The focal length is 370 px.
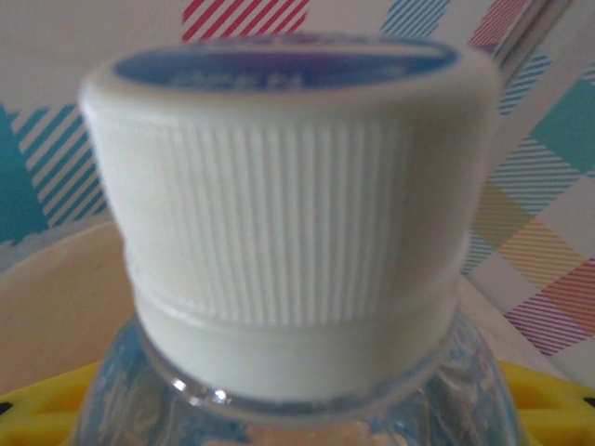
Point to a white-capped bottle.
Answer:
(288,186)

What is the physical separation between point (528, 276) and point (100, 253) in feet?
2.020

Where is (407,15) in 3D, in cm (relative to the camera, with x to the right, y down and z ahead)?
(9.5, -17.1, 29.6)

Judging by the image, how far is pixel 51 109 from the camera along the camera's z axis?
0.581ft

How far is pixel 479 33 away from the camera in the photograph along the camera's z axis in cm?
40.6

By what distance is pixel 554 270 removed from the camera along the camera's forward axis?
0.542 metres

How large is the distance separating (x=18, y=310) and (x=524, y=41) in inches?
22.68

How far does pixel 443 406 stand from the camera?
6.2cm

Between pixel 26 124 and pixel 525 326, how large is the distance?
0.709 metres

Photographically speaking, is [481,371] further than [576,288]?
No

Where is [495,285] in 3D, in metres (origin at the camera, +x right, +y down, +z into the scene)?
(0.348, 0.106, 0.621)

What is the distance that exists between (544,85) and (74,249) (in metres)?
0.563

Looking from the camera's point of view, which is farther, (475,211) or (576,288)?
(475,211)

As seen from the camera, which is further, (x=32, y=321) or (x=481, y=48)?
(x=481, y=48)

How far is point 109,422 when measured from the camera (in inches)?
2.25

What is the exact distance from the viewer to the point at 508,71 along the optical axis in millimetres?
484

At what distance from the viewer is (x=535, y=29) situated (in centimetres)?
44.3

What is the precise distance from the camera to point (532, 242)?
0.553 meters
